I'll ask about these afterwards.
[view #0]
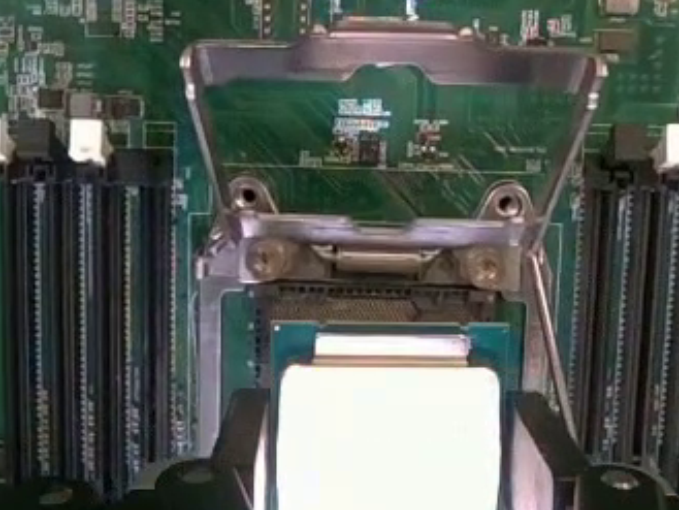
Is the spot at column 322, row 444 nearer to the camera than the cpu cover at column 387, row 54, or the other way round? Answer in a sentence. I'd say the cpu cover at column 387, row 54.
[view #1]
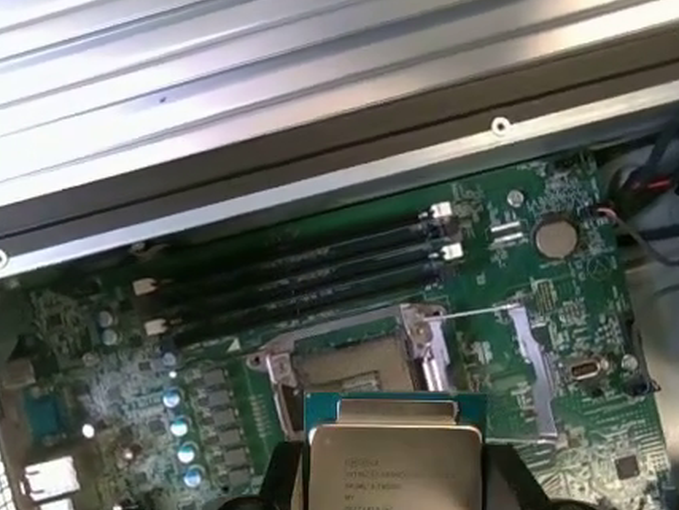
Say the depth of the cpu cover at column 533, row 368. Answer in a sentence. It's roughly 31.1cm from the lens.
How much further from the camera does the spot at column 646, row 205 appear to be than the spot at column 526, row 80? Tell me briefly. 15.9cm, approximately.
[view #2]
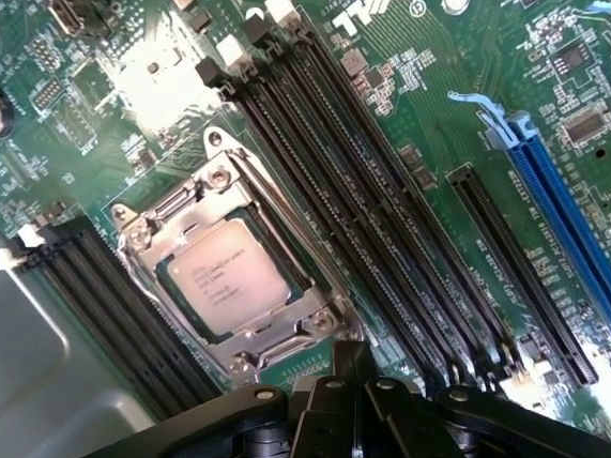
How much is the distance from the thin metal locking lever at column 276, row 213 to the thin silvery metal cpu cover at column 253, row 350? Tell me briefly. Estimated: 6.1cm.
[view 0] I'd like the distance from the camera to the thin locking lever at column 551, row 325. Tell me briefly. Estimated at 16.7cm.
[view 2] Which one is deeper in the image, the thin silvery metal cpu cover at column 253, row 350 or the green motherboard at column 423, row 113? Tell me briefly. The thin silvery metal cpu cover, I'd say.
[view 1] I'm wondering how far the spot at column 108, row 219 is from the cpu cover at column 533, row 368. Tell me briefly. 22.6cm or so.
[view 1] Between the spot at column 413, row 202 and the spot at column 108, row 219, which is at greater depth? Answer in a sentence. It would be the spot at column 413, row 202.
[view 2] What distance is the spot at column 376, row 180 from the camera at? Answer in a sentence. Its depth is about 14.8cm.
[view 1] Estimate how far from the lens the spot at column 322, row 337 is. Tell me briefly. Roughly 31.1cm from the viewpoint.
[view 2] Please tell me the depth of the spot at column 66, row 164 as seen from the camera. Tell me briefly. Estimated at 17.9cm.
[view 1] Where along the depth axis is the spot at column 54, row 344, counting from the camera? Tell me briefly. 31.7cm or so.
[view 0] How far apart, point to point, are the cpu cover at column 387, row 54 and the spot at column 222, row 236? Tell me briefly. Roughly 7.1cm in a straight line.
